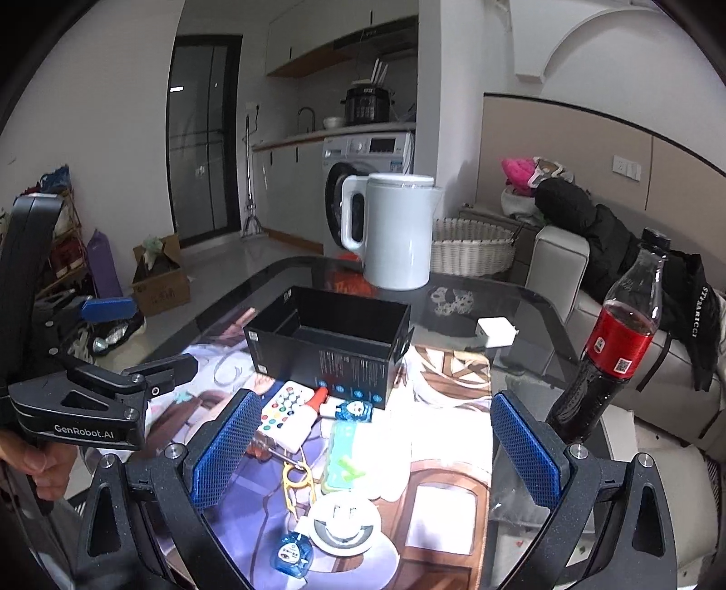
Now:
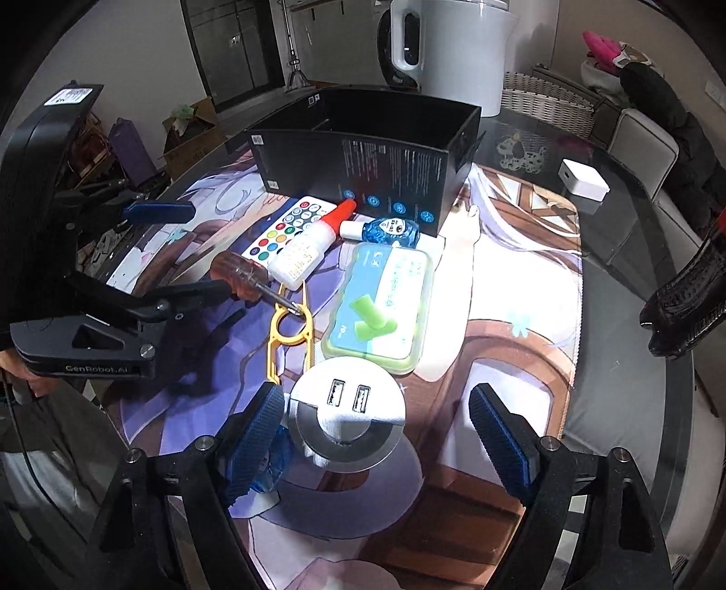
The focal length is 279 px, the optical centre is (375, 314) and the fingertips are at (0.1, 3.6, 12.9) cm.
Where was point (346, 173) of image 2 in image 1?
[321, 371]
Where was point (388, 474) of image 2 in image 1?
[376, 556]
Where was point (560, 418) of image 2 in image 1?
[484, 507]
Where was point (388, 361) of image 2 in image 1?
[364, 492]
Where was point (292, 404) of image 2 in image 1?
[310, 522]
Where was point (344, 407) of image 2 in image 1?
[342, 520]
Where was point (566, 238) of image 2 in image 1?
[479, 389]
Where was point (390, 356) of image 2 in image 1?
[365, 489]
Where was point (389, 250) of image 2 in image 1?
[355, 424]
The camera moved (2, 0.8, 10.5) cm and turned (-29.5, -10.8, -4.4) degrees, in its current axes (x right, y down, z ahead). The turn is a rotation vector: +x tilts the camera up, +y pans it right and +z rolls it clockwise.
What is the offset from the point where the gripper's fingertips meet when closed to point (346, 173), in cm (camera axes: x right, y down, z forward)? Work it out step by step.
In image 1: (321, 371)
Lens distortion: too large to triangulate
Estimated depth: about 18.6 cm
Right of the camera: about -2.1 cm
Down from the camera: about -10.4 cm
Offset = (right, down, depth) - fingertips = (-2.1, -10.4, 18.6) - (0.1, 3.6, 12.9) = (-2.2, -14.0, 5.7) cm
Between the fingers? no
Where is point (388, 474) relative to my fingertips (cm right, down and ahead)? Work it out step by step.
In image 1: (376, 556)
Lens distortion: too large to triangulate
Estimated depth: about 12.7 cm
Right of the camera: about 0.7 cm
Down from the camera: about 8.3 cm
Offset = (right, down, depth) - fingertips = (0.7, 8.3, 12.7) - (0.1, 3.6, 12.9) = (0.6, 4.7, -0.2) cm
Between the fingers? no
